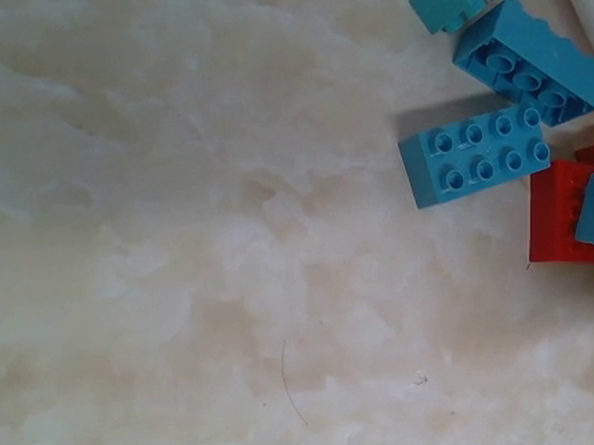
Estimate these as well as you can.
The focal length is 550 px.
required jaw opening for the blue brick at (513, 51):
3.5 cm
the blue brick at (513, 51) distance to camera:
23.5 cm
length of the blue brick at (513, 51):
6.7 cm
